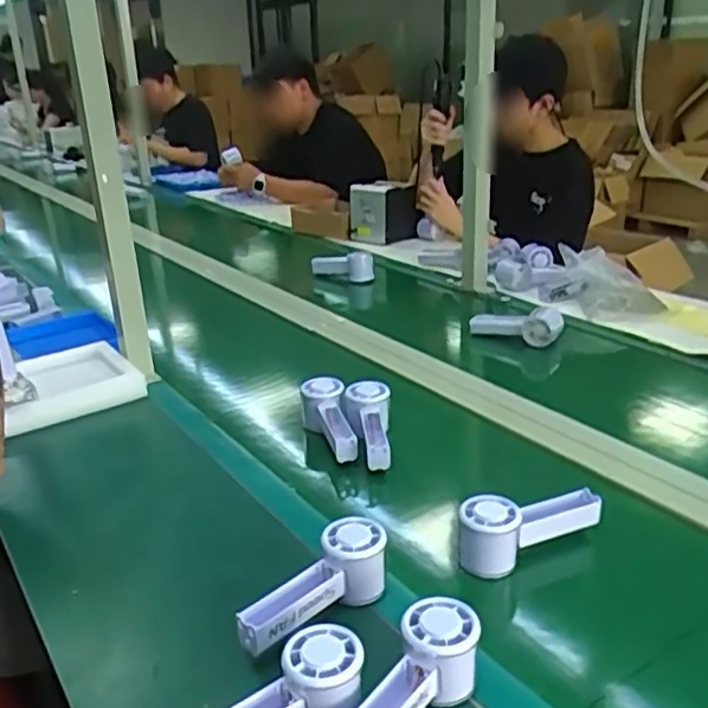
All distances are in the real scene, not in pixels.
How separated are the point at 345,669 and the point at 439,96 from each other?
1.640m

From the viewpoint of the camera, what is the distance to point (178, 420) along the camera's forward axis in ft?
3.338

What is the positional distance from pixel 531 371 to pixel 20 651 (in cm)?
92.4

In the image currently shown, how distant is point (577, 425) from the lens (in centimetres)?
99.6

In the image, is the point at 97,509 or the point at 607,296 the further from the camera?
the point at 607,296

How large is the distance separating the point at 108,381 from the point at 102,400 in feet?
0.104

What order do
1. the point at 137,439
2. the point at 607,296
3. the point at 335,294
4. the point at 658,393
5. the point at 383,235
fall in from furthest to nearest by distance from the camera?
the point at 383,235
the point at 335,294
the point at 607,296
the point at 658,393
the point at 137,439

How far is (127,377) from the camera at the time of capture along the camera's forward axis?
3.654ft

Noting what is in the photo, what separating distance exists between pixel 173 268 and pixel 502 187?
100.1 centimetres

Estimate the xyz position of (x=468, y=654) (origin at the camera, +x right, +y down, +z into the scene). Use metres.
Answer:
(0.084, 0.221, 0.534)

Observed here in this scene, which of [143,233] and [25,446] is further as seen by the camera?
[143,233]

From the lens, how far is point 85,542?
84.9 centimetres

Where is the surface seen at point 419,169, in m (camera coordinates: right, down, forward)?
(0.178, -0.497, 1.993)

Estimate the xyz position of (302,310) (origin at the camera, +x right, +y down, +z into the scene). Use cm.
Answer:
(-10.9, -9.1, 155.5)

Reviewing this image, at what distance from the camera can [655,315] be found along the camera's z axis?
1.358 meters

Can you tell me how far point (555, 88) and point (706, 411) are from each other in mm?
1053

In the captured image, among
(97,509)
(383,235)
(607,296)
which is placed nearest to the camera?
(97,509)

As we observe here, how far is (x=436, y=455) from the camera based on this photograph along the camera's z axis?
1.337m

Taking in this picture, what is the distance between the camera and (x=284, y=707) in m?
0.506

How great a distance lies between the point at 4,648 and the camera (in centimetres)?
105.0

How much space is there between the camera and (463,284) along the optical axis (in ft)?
5.331

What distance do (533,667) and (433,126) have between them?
1593 mm

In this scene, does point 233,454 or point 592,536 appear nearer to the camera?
point 592,536
